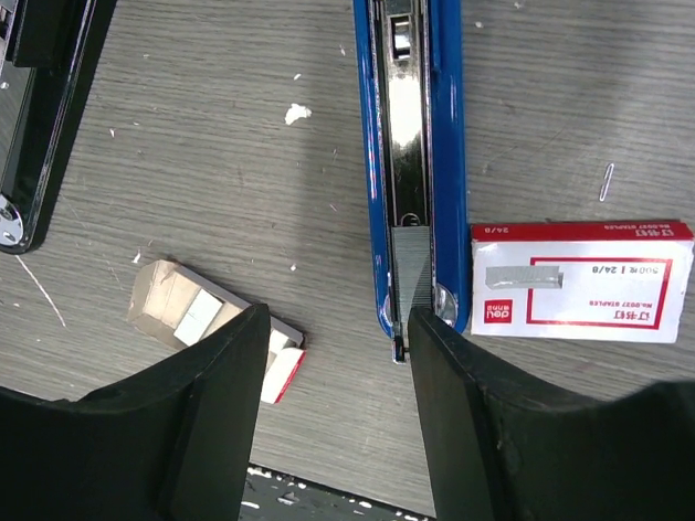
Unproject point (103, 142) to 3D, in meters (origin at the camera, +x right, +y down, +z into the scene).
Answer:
(-0.105, -0.051, 0.185)

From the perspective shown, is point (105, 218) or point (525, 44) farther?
point (105, 218)

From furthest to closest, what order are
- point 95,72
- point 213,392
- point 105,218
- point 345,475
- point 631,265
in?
point 345,475 → point 105,218 → point 95,72 → point 631,265 → point 213,392

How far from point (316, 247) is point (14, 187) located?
0.141 metres

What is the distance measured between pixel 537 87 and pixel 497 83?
0.041ft

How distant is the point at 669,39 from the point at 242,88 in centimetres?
13.8

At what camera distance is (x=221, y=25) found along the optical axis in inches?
6.09

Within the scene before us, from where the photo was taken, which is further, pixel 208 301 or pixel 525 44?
pixel 208 301

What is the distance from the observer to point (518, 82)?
14.0 centimetres

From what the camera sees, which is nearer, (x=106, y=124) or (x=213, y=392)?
(x=213, y=392)

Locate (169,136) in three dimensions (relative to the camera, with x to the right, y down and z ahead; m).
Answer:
(-0.073, -0.051, 0.176)

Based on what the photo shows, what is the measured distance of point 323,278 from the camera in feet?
0.608

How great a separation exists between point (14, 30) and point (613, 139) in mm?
202

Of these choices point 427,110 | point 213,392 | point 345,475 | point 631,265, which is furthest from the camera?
point 345,475

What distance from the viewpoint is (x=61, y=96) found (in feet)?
0.562

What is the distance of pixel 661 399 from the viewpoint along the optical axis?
37 mm

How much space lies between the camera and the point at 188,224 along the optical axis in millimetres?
191

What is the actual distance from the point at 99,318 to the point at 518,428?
228 mm

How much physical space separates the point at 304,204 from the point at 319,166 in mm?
17

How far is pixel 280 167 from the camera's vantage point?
0.559ft

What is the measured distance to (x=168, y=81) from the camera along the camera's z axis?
0.167 metres

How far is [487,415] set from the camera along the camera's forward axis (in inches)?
2.75

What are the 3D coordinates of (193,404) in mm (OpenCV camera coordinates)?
(-27, 26, 76)
